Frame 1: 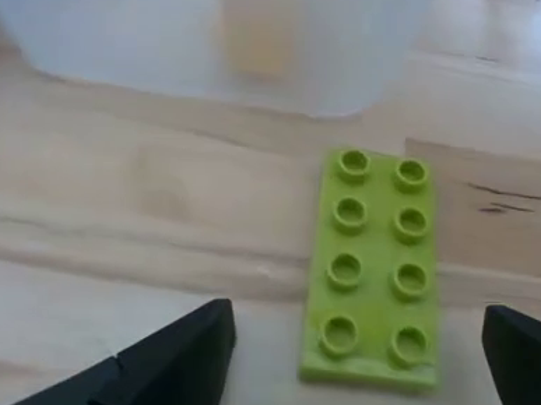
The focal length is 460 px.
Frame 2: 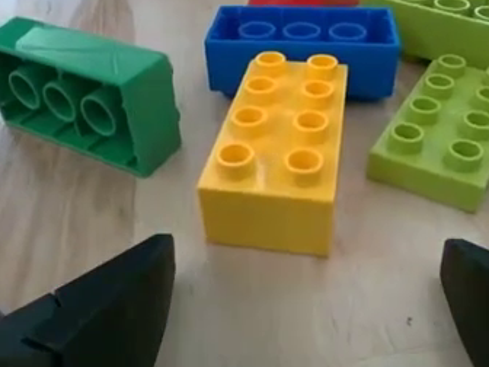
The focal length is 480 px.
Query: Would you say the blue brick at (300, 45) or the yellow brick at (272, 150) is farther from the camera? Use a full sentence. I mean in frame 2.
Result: Between the blue brick at (300, 45) and the yellow brick at (272, 150), the object deeper in the scene is the blue brick.
